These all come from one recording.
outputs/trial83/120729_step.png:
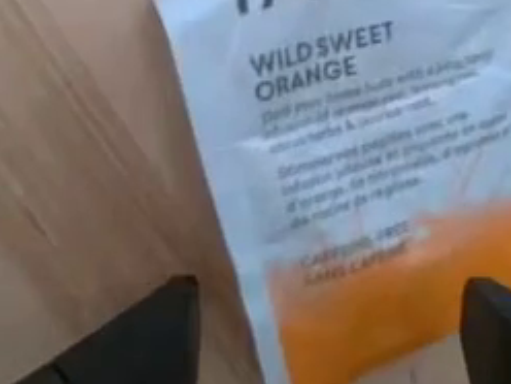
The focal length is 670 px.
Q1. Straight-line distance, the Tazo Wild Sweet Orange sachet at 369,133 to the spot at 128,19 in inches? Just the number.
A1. 1.7

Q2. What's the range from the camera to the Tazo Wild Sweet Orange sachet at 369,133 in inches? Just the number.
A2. 4.3

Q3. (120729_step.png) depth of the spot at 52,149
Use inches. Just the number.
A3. 4.0

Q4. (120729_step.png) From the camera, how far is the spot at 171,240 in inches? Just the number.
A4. 4.3

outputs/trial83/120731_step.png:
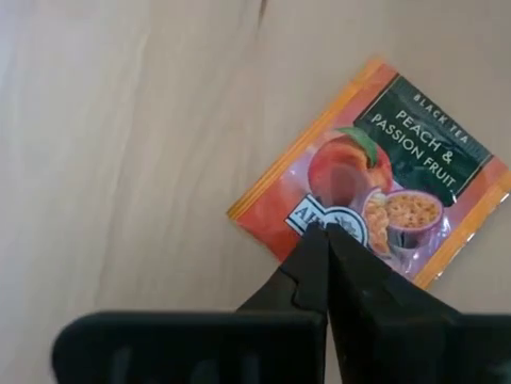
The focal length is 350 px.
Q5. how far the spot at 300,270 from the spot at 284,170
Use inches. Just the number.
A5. 1.9

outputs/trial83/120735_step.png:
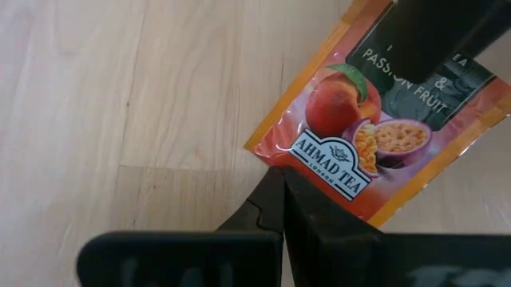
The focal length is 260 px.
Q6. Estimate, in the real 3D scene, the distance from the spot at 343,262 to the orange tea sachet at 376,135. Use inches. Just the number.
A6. 2.4

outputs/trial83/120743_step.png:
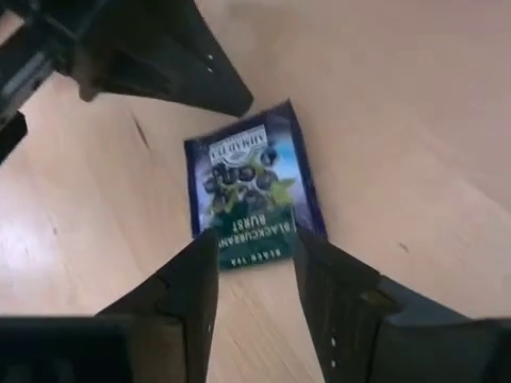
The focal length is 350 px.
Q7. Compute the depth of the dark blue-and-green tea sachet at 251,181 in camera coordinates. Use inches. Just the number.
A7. 6.4

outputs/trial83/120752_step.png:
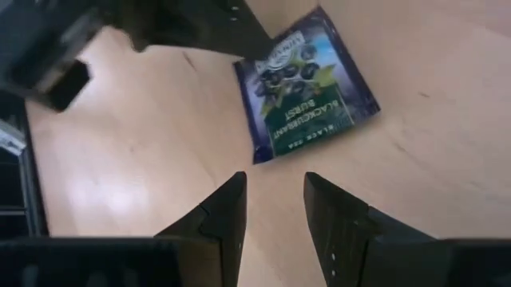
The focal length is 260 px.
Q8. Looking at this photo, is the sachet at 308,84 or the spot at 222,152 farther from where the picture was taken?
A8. spot at 222,152

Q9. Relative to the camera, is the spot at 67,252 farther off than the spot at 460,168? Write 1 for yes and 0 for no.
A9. 0

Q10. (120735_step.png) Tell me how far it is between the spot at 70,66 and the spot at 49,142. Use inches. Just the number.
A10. 1.3

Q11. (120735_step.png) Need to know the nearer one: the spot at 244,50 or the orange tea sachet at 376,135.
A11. orange tea sachet at 376,135

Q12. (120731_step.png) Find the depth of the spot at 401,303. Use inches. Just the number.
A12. 2.4

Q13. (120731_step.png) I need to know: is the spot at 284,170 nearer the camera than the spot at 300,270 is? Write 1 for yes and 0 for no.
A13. 0

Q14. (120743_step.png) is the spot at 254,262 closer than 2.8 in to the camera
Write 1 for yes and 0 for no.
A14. 0

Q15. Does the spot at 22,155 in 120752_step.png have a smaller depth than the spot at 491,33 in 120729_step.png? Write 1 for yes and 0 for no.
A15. 0

